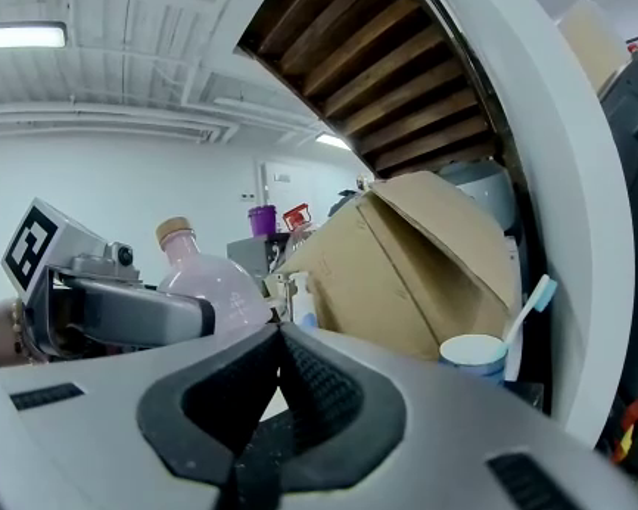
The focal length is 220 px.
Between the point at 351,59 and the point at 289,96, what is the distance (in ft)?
3.879

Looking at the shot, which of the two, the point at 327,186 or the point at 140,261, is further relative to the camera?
the point at 327,186

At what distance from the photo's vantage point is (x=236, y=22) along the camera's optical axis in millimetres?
961

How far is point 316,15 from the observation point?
1072 millimetres

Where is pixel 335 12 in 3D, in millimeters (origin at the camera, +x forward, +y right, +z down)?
(991, 185, -1628)

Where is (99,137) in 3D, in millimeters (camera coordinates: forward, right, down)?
(1471, -2347, -1180)

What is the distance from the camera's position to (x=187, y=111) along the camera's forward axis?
1.874m

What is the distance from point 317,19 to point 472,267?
1914 mm

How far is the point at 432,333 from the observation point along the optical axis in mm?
335

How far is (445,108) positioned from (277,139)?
242.9 centimetres

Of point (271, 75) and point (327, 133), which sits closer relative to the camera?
point (271, 75)

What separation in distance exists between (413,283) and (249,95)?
268.0 centimetres

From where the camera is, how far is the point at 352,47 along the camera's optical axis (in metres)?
1.229

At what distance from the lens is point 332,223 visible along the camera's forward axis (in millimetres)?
405

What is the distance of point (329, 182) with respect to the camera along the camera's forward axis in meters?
3.821

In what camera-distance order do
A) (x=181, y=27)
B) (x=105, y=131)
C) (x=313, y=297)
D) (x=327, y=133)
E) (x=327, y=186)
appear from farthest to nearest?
(x=327, y=186)
(x=327, y=133)
(x=105, y=131)
(x=181, y=27)
(x=313, y=297)

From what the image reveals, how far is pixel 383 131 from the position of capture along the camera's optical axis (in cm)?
196.9
